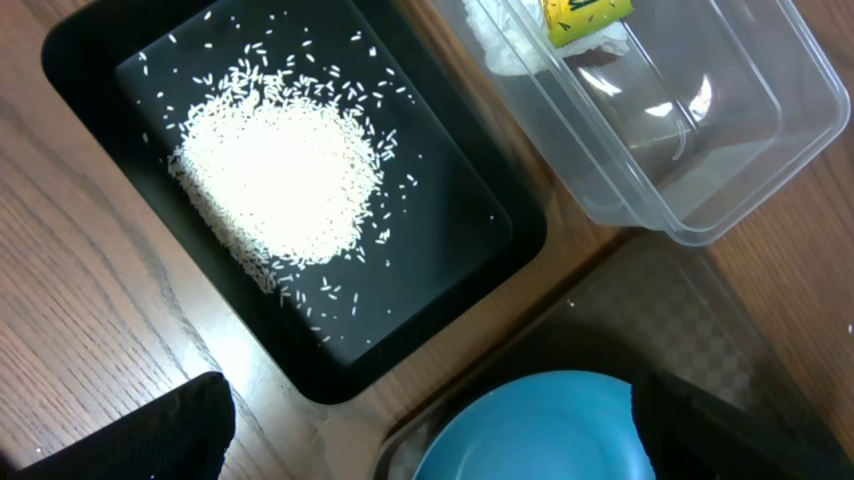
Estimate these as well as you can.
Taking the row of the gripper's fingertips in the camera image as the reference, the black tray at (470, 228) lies above it.
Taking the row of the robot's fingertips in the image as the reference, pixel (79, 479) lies below it.
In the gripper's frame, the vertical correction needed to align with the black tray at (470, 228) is 6 cm down.
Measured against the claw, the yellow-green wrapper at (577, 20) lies right.
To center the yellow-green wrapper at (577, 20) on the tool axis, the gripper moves 9 cm right and 8 cm up.
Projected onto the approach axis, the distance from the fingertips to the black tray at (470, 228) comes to 21 cm.
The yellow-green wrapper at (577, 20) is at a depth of 27 cm.
